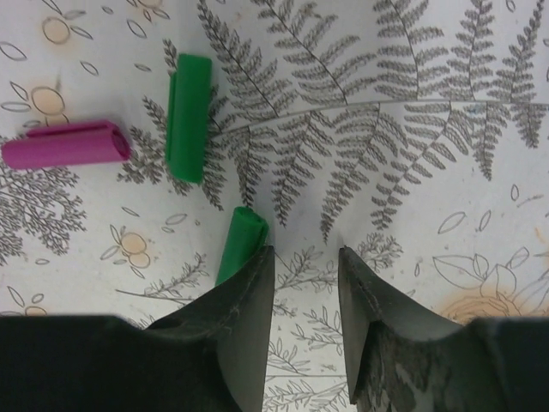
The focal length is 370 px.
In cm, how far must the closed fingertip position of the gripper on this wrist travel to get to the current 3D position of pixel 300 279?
1.5

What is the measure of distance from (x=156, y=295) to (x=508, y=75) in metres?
0.162

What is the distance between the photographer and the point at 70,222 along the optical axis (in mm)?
156

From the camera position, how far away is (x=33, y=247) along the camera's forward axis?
0.162 m

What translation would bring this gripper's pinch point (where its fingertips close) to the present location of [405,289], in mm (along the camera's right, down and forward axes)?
(44, 17, 6)

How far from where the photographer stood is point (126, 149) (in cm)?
13.9

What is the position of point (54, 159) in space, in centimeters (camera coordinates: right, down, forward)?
(-7.7, -1.6, 13.7)

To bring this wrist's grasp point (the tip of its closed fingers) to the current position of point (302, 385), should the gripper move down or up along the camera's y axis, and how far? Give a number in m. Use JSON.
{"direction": "down", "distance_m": 0.068}

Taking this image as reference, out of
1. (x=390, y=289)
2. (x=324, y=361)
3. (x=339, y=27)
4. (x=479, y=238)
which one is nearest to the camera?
(x=390, y=289)

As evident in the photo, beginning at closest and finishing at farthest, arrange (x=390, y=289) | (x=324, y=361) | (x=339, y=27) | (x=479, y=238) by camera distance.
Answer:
(x=390, y=289) < (x=339, y=27) < (x=479, y=238) < (x=324, y=361)

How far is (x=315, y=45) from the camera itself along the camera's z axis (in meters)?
0.124

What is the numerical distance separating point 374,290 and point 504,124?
0.084m

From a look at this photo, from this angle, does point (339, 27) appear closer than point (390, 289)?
No

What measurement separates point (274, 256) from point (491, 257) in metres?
0.090

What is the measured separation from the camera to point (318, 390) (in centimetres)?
17.9

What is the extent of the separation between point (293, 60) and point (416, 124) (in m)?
0.049

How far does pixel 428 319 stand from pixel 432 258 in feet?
0.267

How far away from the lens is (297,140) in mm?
136

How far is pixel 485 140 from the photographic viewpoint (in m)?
0.130

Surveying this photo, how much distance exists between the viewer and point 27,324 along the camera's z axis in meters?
0.037

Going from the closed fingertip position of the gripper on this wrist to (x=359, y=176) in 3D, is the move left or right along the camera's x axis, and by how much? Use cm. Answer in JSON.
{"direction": "right", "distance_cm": 2.0}

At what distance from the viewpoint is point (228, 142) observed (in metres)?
0.139

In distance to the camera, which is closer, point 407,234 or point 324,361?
point 407,234

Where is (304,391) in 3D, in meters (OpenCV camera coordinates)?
(0.015, 0.091, 0.180)

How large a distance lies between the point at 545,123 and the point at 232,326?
0.425 feet

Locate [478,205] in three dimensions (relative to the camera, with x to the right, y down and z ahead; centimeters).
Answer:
(8.0, 0.0, 13.9)

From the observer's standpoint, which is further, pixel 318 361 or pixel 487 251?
pixel 318 361
